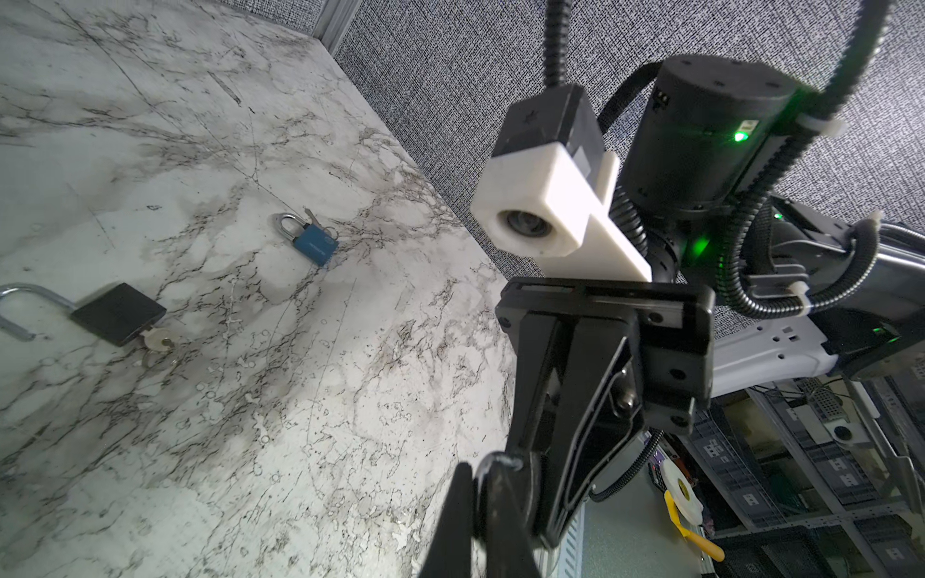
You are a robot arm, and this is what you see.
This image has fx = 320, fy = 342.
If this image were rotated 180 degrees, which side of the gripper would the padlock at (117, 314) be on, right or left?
Right.
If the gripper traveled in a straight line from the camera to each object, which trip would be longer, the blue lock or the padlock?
The blue lock.
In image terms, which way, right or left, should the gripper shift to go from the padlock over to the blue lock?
Right.
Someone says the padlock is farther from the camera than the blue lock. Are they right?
No.
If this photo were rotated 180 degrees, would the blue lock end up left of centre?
No.
